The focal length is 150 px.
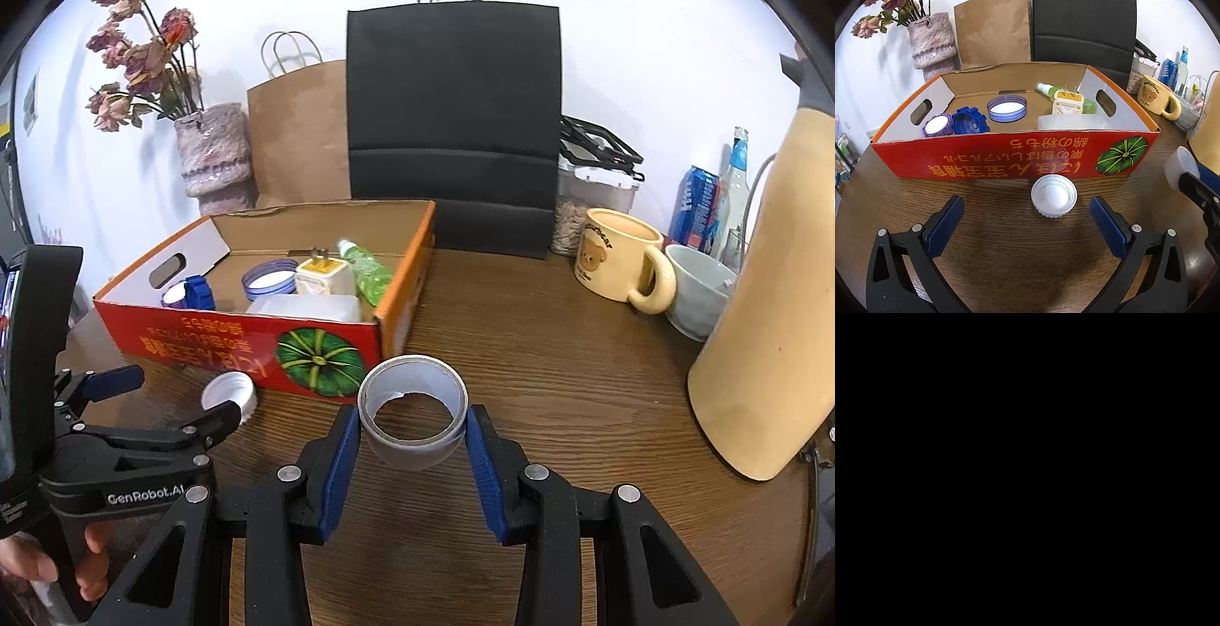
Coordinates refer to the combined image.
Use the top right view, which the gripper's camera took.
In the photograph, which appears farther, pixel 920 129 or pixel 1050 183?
pixel 920 129

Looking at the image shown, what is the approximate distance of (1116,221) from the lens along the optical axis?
7.0cm

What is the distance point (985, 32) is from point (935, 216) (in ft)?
1.299

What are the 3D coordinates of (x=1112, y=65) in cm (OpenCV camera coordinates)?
(21.2, -21.2, 27.2)

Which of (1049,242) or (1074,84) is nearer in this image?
(1049,242)

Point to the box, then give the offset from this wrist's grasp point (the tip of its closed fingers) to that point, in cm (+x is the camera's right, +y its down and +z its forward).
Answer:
[1004,154], offset (-1.8, -3.3, -1.5)

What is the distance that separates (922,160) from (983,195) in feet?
0.240

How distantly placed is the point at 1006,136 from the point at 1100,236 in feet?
0.395

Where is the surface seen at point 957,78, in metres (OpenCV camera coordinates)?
(-0.150, -0.160, 0.267)

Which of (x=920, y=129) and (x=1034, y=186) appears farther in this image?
(x=920, y=129)

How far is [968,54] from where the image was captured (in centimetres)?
31.8

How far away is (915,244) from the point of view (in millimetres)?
45

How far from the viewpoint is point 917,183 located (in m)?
0.148

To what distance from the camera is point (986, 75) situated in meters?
0.270

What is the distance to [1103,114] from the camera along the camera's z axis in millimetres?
206

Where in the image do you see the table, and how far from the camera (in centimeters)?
(1004,240), 11.1 centimeters

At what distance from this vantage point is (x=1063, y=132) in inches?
3.92

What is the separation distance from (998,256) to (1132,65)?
1.559 feet

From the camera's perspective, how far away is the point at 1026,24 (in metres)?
0.259
